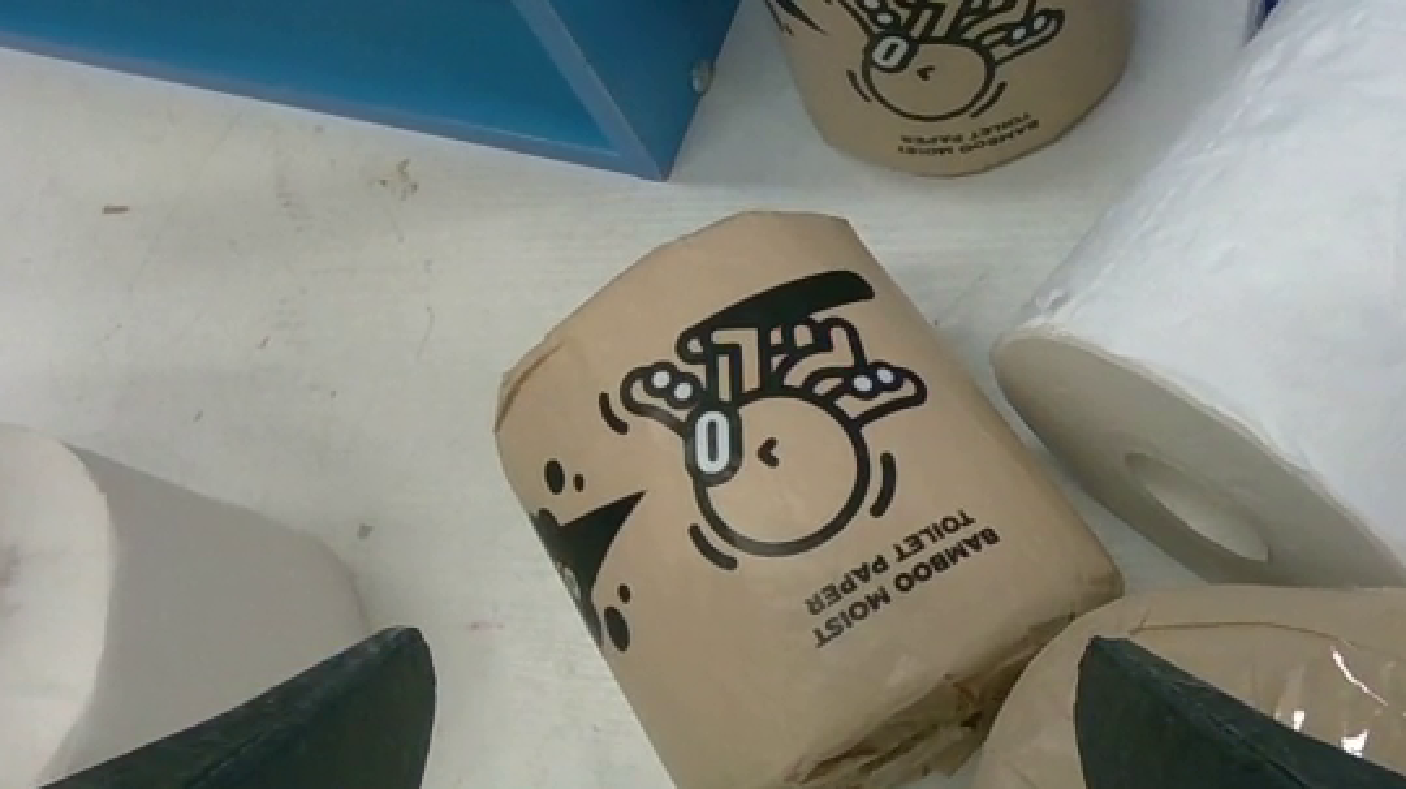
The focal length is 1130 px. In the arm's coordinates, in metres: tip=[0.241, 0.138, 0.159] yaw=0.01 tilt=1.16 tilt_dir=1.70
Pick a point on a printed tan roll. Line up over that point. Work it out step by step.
Printed tan roll: at (824, 548)
Spot straight below the gripper: (847, 701)
Gap right in the image: about -0.004 m
Gap up in the image: about 0.029 m
Image right, in the arm's axes = (cos(yaw), sin(yaw)) = (cos(0.01), sin(0.01)) = (1.000, 0.010)
Image up, in the arm's axes = (-sin(yaw), cos(yaw)) = (-0.010, 1.000)
Move = gap right * image right + gap up * image up = -0.004 * (1.000, 0.010) + 0.029 * (-0.010, 1.000) = (-0.004, 0.029) m
Goal = tip + move = (0.241, 0.138) + (-0.004, 0.029) = (0.237, 0.167) m
Distance to move = sqrt((-0.004)^2 + 0.029^2) = 0.029 m
Lined up to begin with (within 0.02 m)? 0.029 >= 0.02, so no
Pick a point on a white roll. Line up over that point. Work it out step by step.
White roll: at (1360, 332)
Spot straight below the gripper: (847, 701)
Gap right in the image: about 0.093 m
Gap up in the image: about 0.058 m
Image right, in the arm's axes = (cos(yaw), sin(yaw)) = (cos(0.01), sin(0.01)) = (1.000, 0.010)
Image up, in the arm's axes = (-sin(yaw), cos(yaw)) = (-0.010, 1.000)
Move = gap right * image right + gap up * image up = 0.093 * (1.000, 0.010) + 0.058 * (-0.010, 1.000) = (0.092, 0.059) m
Goal = tip + move = (0.241, 0.138) + (0.092, 0.059) = (0.333, 0.197) m
Distance to move = sqrt(0.092^2 + 0.059^2) = 0.109 m
Lined up to begin with (within 0.02 m)? 0.109 >= 0.02, so no
